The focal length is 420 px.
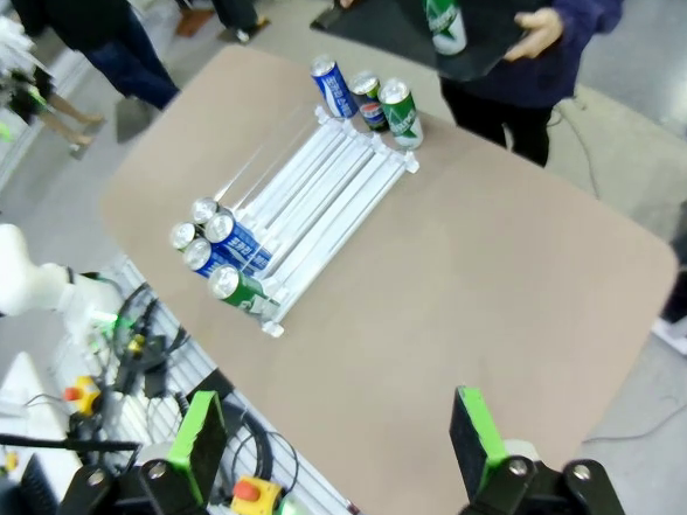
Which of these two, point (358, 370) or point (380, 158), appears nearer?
point (358, 370)

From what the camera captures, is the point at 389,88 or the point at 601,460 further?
the point at 601,460

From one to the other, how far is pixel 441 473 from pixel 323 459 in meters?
0.18

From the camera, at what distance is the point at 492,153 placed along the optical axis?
681mm

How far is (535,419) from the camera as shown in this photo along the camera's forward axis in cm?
51.6

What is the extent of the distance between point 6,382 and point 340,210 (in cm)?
121.7

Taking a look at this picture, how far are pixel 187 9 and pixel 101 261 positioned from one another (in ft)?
7.56

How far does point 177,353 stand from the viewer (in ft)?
3.05

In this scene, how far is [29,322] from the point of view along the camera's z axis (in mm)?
2401

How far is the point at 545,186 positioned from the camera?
63.0 cm

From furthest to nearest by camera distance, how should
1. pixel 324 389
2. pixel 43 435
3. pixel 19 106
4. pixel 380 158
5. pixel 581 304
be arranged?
pixel 19 106 > pixel 43 435 > pixel 380 158 > pixel 324 389 > pixel 581 304

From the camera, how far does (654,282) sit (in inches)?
20.39

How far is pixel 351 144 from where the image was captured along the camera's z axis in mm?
775

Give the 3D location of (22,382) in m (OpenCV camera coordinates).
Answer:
(-0.991, 0.379, 1.009)

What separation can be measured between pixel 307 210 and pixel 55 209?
9.701ft

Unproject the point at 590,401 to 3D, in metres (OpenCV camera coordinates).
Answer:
(0.342, 0.197, 0.497)

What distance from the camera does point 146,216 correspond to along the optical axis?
919 mm

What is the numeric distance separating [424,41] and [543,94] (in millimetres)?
415

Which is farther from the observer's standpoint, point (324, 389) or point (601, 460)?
point (601, 460)

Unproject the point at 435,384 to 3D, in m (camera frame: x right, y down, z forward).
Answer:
(0.131, 0.182, 0.581)

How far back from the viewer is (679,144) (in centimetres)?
139.1

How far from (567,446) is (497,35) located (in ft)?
1.94

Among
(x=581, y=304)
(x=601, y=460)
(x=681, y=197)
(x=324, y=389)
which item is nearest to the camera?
(x=581, y=304)
